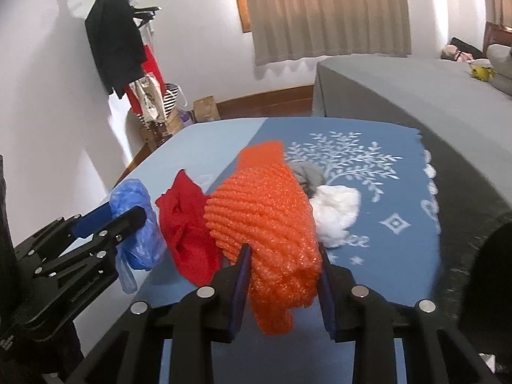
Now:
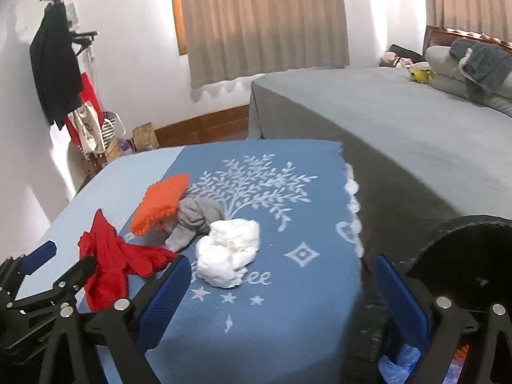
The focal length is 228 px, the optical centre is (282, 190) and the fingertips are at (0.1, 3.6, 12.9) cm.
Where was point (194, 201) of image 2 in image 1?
[300, 166]
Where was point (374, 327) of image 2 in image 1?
[458, 287]
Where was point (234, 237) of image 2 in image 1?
[340, 201]
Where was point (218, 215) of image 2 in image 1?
[322, 180]
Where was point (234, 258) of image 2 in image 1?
[340, 219]
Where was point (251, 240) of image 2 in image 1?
[352, 206]
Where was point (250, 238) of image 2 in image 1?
[352, 203]
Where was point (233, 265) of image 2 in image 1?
[340, 226]
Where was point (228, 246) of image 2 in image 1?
[337, 208]
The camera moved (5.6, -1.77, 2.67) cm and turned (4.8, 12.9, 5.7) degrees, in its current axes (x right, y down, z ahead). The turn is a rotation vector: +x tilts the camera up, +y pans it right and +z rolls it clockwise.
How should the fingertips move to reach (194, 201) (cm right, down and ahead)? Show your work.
Same point in image 1: (300, 166)
Lens distortion: too large to triangulate
Depth by eye: about 24.0 cm
Right of the camera: about -9.8 cm
Down from the camera: about 1.2 cm
Offset = (right, down, depth) - fingertips = (-9.8, 1.2, 24.0) - (0.1, 3.6, 12.9) = (-9.9, -2.4, 11.1) cm
Between the fingers? no
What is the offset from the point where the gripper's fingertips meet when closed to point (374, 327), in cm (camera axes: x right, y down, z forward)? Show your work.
Same point in image 1: (458, 287)
Lens distortion: large, but it has little effect on this depth
With the camera's turn undone = (458, 287) rotated by (-4.8, -12.9, -5.7) degrees = (400, 281)
Shift in y = 281 - 327 = -46 px
Pixels from centre = 281 - 190 = 91 px
Depth = (focal length * move down - pixels from centre * move ahead) / shift = (228 * (-1.77) - 91 * 2.67) / (-46) = (-403.56 - 242.97) / (-46) = -646.53 / (-46) = 14.1 cm
Right of the camera: about 7.0 cm
Down from the camera: about 10.5 cm
Offset = (right, down, depth) - fingertips = (7.0, 10.5, 14.1) - (0.1, 3.6, 12.9) = (6.9, 6.9, 1.2) cm
Between the fingers? no
